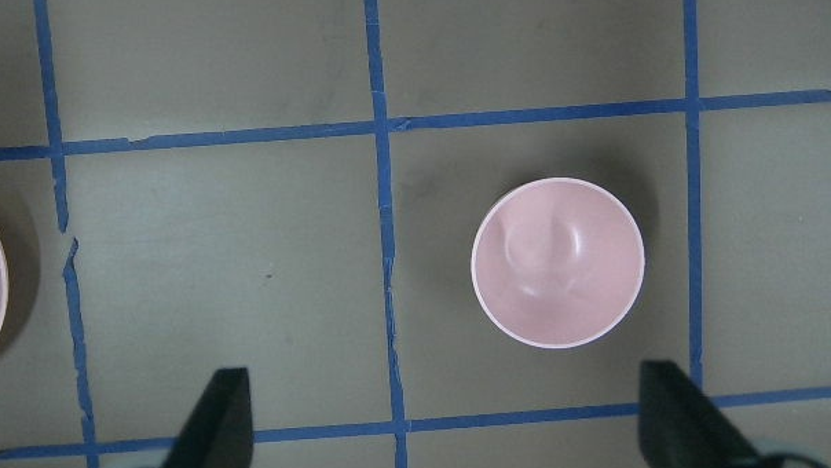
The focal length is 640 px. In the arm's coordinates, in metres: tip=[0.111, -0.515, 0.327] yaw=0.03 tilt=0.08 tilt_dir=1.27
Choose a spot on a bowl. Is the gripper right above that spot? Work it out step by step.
Bowl: at (557, 260)
Spot straight below the gripper: (403, 212)
Offset right in the picture ≈ 0.116 m
Offset up in the picture ≈ -0.038 m
Picture right, in the arm's axes = (cos(yaw), sin(yaw)) = (cos(0.03), sin(0.03)) = (1.000, 0.030)
Picture up, in the arm's axes = (-sin(yaw), cos(yaw)) = (-0.030, 1.000)
Move = offset right × picture right + offset up × picture up = 0.116 × (1.000, 0.030) + (-0.038) × (-0.030, 1.000) = (0.117, -0.035) m
New position = tip + move = (0.111, -0.515) + (0.117, -0.035) = (0.228, -0.550) m
Length of the move = √(0.117² + (-0.035)²) = 0.122 m
Lined up (within 0.02 m)? 0.122 ≥ 0.02, so no
